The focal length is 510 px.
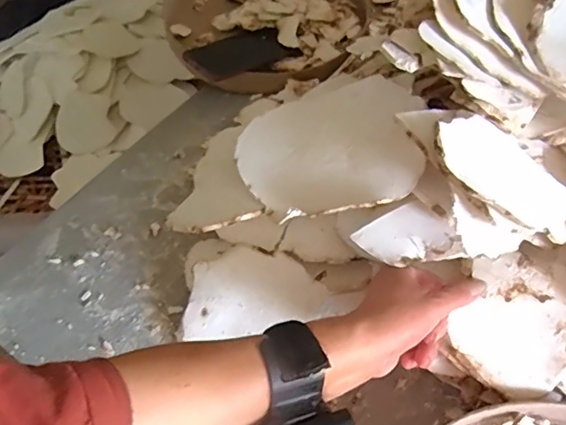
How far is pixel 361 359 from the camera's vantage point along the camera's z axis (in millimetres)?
344

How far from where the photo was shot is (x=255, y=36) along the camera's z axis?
723 mm

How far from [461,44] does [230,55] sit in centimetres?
37.3

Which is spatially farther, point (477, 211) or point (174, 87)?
point (174, 87)

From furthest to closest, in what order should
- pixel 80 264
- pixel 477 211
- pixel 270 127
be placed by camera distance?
pixel 80 264
pixel 270 127
pixel 477 211

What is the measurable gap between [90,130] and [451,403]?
87.6 centimetres

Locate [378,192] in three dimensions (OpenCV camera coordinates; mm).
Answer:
(78, -17, 410)

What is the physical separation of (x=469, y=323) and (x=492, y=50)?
219 millimetres

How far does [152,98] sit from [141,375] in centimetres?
88.2

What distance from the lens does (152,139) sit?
2.202 feet

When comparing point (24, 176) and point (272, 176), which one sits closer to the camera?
point (272, 176)

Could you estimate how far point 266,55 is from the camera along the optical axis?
0.699 metres

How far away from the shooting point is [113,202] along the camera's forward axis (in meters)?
0.614

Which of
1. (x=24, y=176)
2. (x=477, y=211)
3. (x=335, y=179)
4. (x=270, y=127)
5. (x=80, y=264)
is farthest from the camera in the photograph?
(x=24, y=176)

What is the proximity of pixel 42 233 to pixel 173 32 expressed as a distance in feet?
1.134

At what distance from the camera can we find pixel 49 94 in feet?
3.386

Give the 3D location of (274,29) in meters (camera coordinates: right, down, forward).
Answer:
(-0.012, -0.268, 0.734)

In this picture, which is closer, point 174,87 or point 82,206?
point 82,206

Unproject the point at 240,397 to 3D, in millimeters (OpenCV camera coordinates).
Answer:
(-26, 112, 314)

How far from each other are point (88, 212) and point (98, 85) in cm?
54.0

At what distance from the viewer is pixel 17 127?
1072mm

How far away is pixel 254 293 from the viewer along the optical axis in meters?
0.483

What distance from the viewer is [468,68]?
382mm
